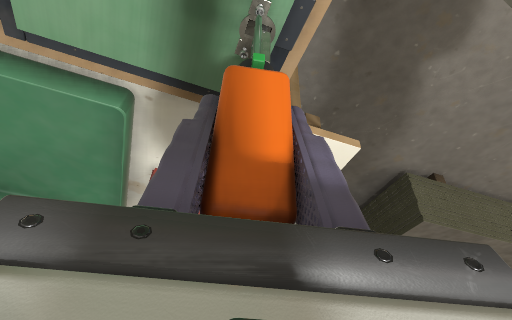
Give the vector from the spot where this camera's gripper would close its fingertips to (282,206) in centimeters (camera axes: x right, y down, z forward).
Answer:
(1.4, 4.8, -7.7)

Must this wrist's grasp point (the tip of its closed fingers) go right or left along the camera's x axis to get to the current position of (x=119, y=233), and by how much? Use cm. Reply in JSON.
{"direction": "left", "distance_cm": 2.8}

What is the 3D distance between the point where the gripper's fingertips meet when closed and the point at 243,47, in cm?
15.4

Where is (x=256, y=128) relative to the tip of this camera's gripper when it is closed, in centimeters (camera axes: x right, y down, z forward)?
(0.3, 1.2, -4.9)

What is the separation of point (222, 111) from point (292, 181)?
2.13 inches

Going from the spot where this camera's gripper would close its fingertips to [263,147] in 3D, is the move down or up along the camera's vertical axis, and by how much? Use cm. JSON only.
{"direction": "down", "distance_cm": 2.2}

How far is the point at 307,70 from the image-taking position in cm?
131.0

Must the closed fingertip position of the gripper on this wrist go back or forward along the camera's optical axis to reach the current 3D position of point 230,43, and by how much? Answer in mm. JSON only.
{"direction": "forward", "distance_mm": 122}

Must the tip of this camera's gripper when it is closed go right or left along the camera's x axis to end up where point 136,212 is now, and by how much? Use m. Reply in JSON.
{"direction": "left", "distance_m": 0.026}

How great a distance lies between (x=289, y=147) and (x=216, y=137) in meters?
0.036

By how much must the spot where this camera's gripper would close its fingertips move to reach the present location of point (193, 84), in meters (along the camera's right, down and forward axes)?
(-0.074, -0.065, 0.176)

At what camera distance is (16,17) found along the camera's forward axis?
31.6 centimetres

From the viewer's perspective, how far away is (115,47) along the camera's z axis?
0.337m

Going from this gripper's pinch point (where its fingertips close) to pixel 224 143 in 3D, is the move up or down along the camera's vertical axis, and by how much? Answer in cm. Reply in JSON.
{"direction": "down", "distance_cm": 2.1}

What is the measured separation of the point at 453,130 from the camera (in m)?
1.535

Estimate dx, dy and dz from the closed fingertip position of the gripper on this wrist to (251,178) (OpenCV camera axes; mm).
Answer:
(1, 37, -70)

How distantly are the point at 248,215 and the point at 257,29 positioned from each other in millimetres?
187

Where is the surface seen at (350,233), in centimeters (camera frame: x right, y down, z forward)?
(2.5, 1.9, 8.2)

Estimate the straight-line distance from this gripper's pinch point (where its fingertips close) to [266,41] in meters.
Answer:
0.119

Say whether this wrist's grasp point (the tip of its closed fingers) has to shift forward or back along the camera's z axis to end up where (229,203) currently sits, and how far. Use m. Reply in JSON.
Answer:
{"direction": "back", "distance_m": 0.079}
